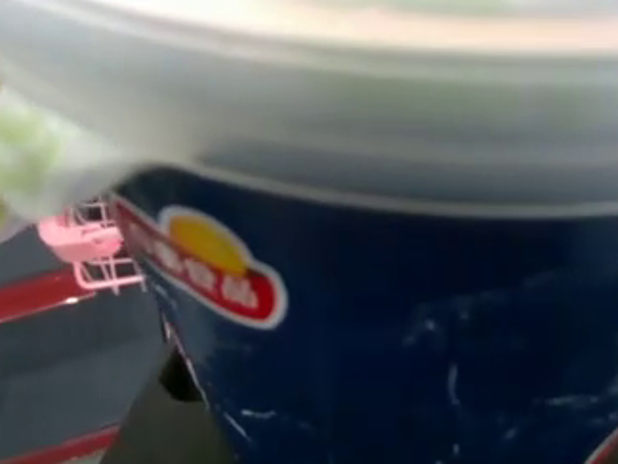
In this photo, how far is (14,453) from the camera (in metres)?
0.981

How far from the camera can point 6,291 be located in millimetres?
677

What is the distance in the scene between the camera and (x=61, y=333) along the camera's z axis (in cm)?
105.1

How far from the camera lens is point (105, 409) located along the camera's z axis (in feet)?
3.281

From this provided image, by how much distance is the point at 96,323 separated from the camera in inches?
41.55
